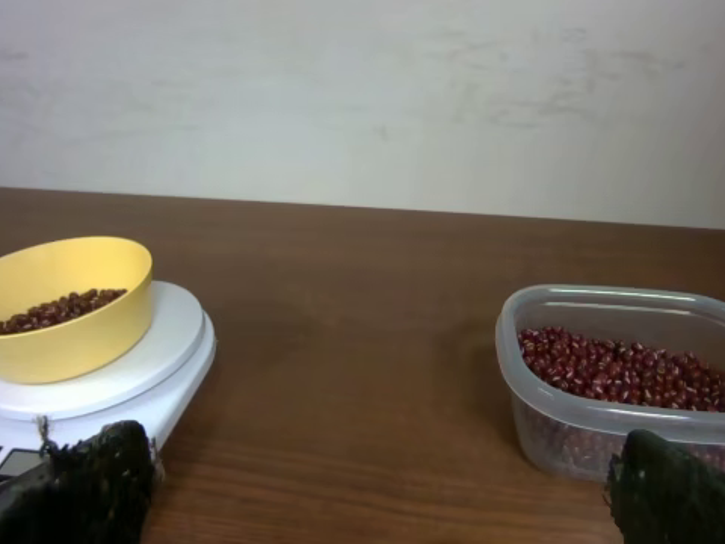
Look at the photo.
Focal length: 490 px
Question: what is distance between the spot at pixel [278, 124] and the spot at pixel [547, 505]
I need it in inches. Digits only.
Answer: 19.5

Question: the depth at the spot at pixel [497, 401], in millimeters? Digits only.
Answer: 334

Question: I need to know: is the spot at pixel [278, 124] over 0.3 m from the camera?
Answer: Yes.

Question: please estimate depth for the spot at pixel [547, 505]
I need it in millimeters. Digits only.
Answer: 265

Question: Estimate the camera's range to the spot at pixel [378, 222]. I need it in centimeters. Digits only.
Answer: 59.1

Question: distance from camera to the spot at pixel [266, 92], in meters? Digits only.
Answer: 0.582

